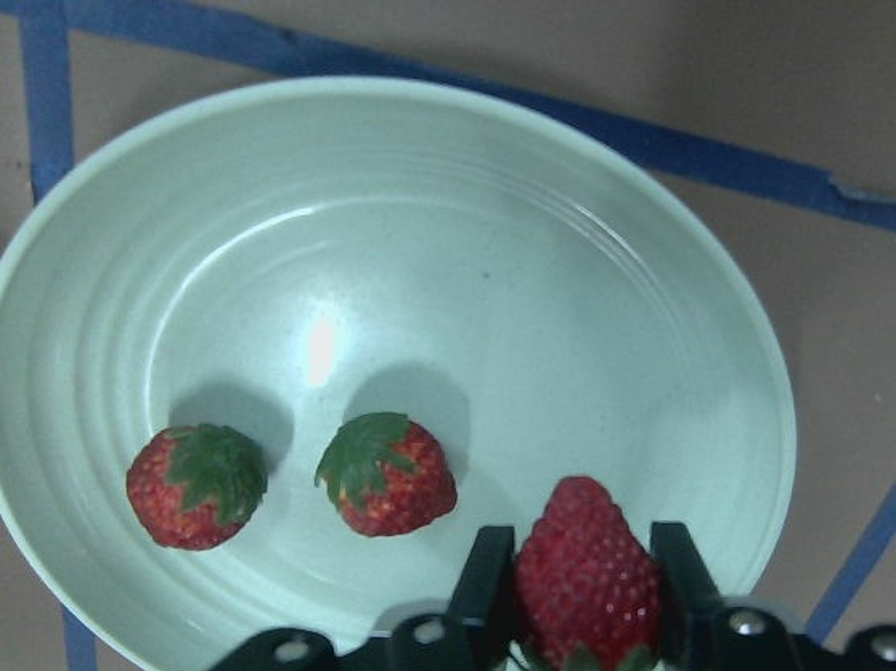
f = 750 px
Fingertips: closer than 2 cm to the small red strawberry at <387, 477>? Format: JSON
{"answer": false}
